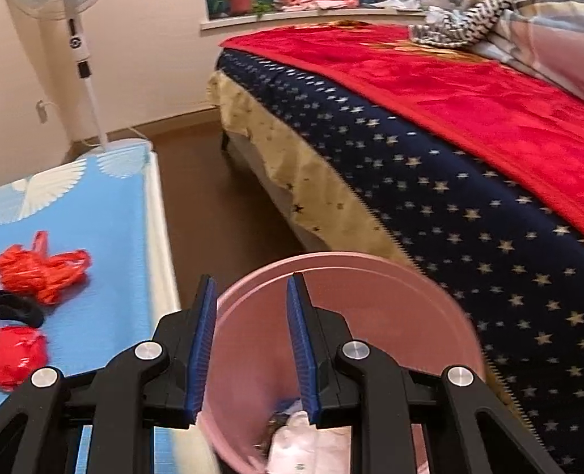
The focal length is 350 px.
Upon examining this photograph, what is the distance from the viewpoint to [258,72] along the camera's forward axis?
662mm

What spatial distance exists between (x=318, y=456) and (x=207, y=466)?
25.0 cm

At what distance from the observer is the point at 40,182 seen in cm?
53.1

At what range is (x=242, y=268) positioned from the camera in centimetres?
86.9

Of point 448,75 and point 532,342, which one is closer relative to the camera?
point 532,342

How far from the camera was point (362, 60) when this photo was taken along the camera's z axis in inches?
19.42

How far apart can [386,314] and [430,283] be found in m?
0.066

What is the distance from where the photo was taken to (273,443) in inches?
15.89

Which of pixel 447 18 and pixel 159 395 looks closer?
pixel 159 395

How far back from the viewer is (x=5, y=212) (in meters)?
0.464

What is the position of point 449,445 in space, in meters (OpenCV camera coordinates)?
(0.035, 0.045, 0.060)

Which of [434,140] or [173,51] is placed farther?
[173,51]

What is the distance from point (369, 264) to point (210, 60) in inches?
57.67

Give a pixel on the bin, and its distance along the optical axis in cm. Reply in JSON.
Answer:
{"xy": [448, 310], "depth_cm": 30.7}

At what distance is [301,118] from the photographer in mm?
505

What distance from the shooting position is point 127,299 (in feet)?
1.016

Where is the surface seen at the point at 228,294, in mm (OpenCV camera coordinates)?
(-60, 55, 326)

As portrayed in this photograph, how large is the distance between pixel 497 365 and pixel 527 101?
30.5 cm
